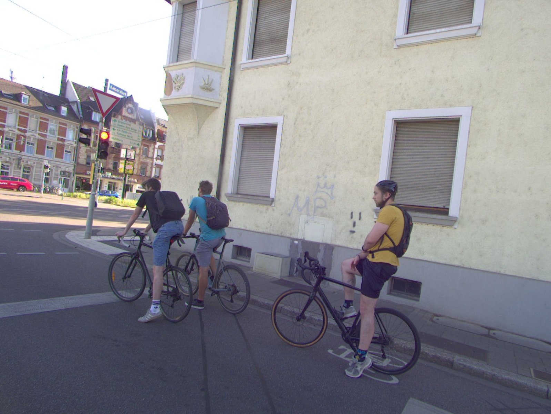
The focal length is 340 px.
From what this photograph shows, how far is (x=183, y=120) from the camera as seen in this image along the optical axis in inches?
394

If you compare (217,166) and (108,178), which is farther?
(108,178)

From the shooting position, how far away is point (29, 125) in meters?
51.4

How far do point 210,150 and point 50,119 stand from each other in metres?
55.4

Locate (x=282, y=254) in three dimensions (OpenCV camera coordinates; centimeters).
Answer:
(18, 105, 782)

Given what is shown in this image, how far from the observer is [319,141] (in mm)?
7560

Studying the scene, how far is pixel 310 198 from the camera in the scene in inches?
300

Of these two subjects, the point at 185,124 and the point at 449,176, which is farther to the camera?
the point at 185,124

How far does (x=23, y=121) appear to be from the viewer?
50661mm

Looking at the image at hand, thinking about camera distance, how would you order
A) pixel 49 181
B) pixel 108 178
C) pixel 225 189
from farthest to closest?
pixel 108 178 > pixel 49 181 > pixel 225 189

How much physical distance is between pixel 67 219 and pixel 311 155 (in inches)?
510

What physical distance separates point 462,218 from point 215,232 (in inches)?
168

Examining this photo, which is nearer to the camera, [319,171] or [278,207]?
[319,171]

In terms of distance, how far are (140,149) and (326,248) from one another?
735 cm

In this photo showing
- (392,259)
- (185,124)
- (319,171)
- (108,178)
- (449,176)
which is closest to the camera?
(392,259)

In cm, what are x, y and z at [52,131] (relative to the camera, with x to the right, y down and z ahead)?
(-3384, -1093, 5399)

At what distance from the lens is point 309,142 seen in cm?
773

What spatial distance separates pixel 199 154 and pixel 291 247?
3.99m

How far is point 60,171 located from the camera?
54916 mm

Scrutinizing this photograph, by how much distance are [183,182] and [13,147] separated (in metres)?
52.9

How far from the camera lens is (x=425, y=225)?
6.20 meters

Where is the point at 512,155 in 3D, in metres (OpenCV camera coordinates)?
(3.97, -0.82, 5.50)

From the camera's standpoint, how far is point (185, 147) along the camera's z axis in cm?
1008
